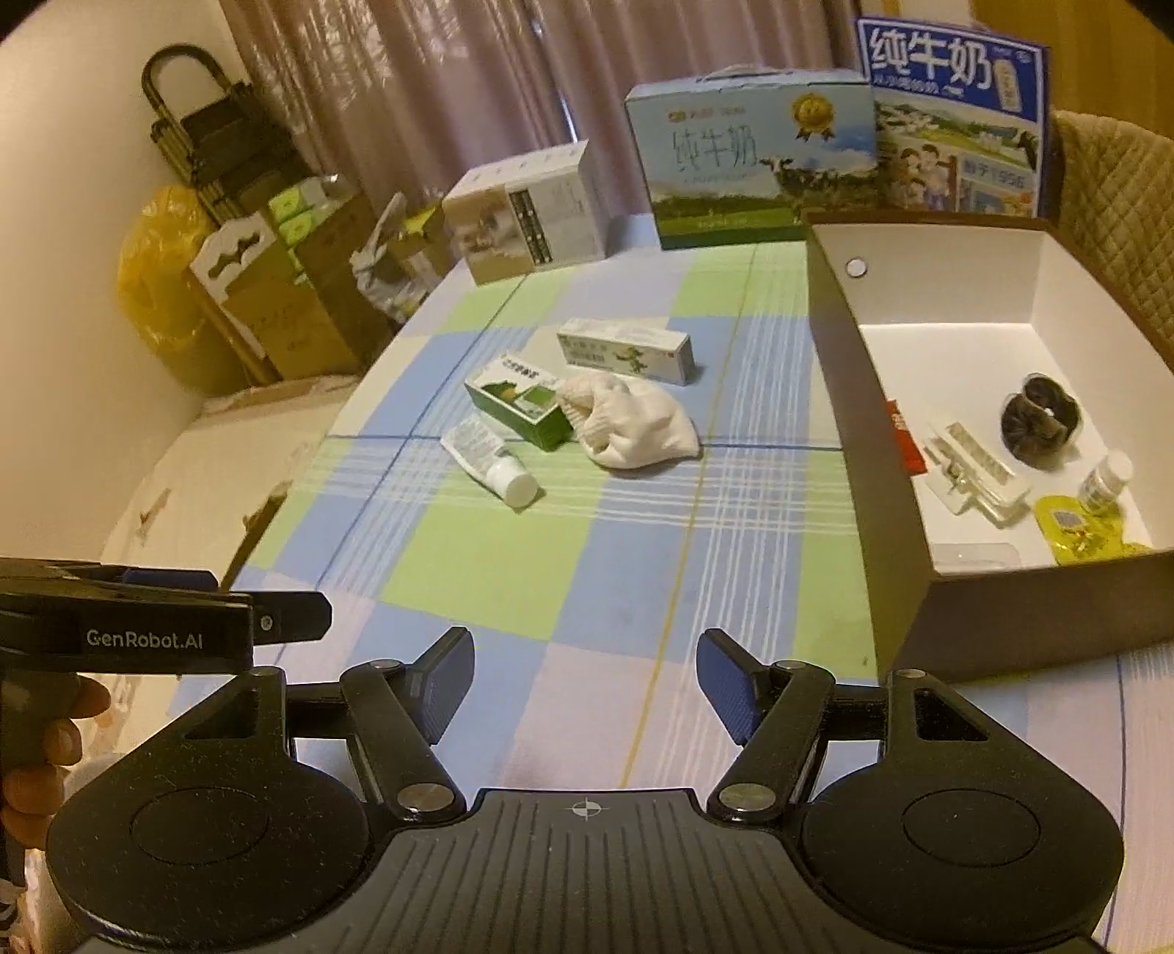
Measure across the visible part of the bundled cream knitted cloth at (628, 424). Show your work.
Actual size ≈ 7.0 cm
Opposite edges: (620, 377), (637, 468)
Apparent size = √((637 − 620)² + (468 − 377)²) = 93 px
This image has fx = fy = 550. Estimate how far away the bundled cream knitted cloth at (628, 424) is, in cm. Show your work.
Depth = focal length × actual size / apparent size = 550 × 7.0 / 93 = 41.4 cm
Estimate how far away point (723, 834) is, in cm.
5.1
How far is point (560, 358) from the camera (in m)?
0.525
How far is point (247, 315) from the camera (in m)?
1.118
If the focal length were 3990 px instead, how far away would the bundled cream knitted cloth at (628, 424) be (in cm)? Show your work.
Depth = focal length × actual size / apparent size = 3990 × 7.0 / 93 = 300.3 cm
